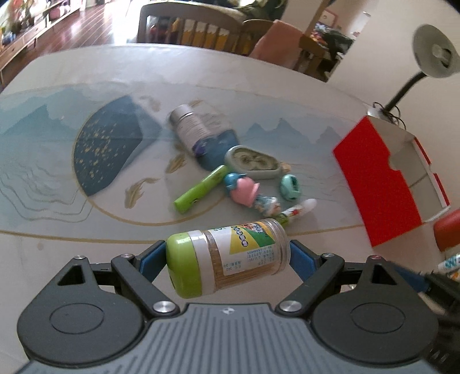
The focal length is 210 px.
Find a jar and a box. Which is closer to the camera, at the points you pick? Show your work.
Jar: pixel (206, 261), depth ≈ 11.4 cm
Box: pixel (384, 162), depth ≈ 27.4 cm
Depths: 11.4 < 27.4
Closer to the camera: jar
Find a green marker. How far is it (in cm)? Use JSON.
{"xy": [184, 203], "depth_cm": 23.4}
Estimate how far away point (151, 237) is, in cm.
21.5
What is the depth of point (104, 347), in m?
0.04
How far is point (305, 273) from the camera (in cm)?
10.9
